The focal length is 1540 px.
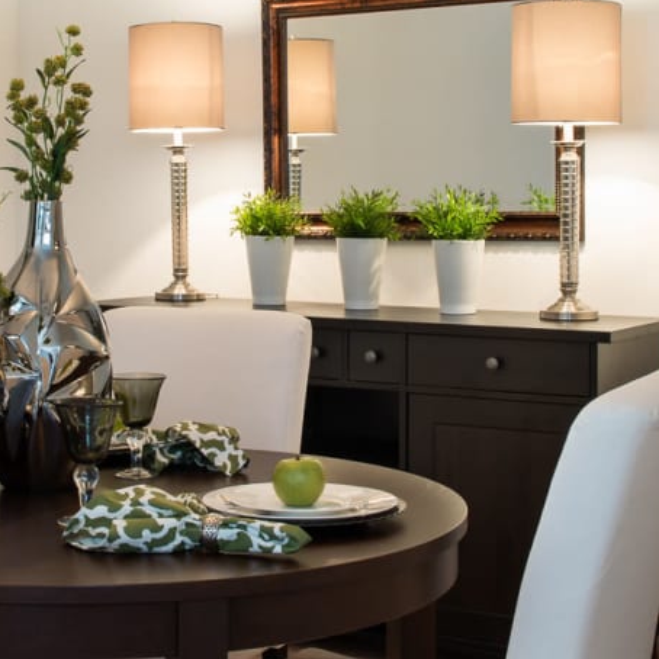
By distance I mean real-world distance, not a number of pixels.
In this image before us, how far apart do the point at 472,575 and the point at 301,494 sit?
181 cm

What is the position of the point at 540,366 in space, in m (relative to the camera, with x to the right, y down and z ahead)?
(0.50, 0.09, 3.69)

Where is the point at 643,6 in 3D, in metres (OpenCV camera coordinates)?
(0.82, -0.85, 4.00)

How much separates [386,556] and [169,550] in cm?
27

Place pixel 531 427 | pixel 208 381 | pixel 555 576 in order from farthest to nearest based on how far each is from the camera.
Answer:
1. pixel 531 427
2. pixel 208 381
3. pixel 555 576

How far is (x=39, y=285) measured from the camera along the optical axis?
2.34 meters

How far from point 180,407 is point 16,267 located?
79 centimetres

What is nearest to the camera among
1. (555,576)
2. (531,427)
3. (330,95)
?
(555,576)

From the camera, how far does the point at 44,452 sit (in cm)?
230

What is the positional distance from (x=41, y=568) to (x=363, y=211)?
2.34m

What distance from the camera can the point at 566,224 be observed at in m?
3.88

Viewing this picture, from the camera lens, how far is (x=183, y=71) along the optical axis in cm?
429

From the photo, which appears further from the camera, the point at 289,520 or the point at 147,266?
the point at 147,266

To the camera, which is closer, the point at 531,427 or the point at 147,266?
the point at 531,427

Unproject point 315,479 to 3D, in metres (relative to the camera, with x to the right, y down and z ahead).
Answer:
(-0.02, 0.20, 2.09)

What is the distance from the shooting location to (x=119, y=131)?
4.82 metres

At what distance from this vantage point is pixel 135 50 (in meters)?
4.35

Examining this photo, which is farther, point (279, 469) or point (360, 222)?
point (360, 222)

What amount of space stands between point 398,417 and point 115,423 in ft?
5.79

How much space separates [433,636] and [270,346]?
0.75 metres

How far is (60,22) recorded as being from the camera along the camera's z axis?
4.81m

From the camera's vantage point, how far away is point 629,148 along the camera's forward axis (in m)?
4.06

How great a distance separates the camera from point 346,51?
14.4ft
